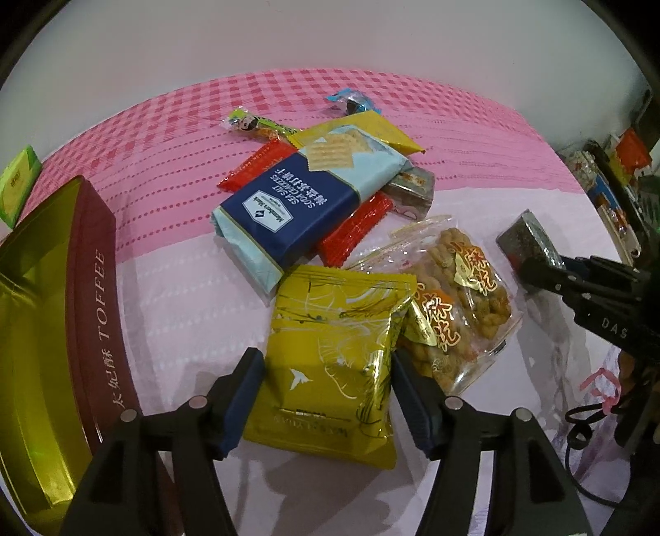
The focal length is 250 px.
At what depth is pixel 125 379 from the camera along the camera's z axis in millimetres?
99

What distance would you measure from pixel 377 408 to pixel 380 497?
0.062 metres

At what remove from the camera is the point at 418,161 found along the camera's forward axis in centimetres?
20.1

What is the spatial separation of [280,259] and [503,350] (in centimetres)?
15.6

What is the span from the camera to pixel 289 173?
5.35 inches

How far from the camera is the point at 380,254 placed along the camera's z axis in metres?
0.154

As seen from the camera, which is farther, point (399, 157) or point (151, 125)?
point (151, 125)

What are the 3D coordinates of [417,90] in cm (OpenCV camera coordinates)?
(14.1, -29.7, 28.5)

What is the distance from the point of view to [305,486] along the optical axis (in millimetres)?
98

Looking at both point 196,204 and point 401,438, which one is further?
point 196,204

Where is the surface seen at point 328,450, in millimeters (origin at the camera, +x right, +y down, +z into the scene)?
(2, 74, 96)

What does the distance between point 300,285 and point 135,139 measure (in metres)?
0.261

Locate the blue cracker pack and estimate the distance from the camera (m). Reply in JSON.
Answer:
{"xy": [285, 206], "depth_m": 0.128}

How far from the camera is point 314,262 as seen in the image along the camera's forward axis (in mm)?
146

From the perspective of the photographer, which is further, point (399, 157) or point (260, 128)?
point (260, 128)

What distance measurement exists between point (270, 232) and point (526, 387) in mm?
199

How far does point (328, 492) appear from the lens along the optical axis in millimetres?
97

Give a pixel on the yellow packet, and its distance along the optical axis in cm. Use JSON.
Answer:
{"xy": [334, 371], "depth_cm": 10.3}

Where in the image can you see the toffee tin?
[99, 289]

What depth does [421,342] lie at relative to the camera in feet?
0.379
